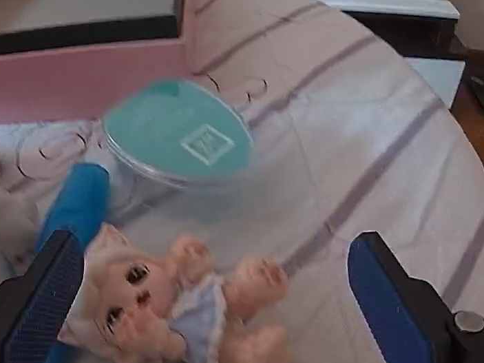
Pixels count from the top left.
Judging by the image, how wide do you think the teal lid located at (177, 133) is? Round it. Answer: 5 cm
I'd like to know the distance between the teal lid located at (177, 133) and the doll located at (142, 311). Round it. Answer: 8 cm
